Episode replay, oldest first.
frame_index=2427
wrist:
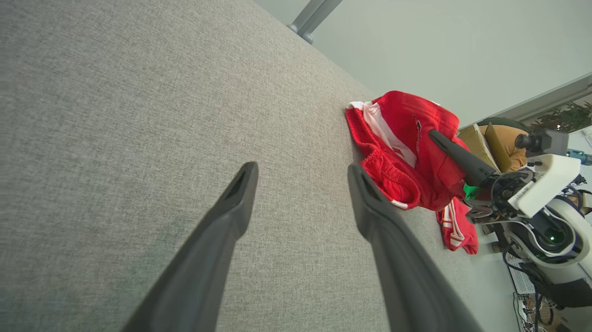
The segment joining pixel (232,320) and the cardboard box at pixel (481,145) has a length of 1344 millimeters.
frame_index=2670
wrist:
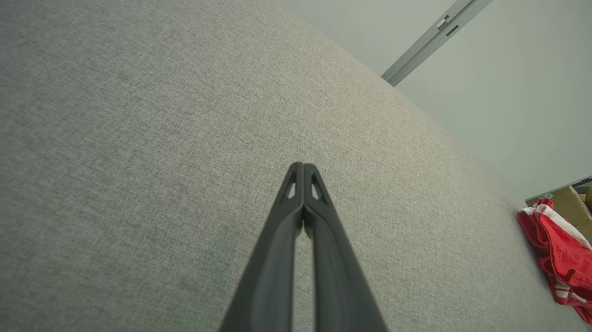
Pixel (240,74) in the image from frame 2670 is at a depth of 206 millimeters.
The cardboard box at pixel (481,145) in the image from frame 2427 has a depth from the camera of 1078 millimeters.
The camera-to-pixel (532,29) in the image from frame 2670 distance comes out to 534 millimeters.
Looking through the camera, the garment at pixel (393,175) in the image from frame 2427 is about 294 millimeters away.
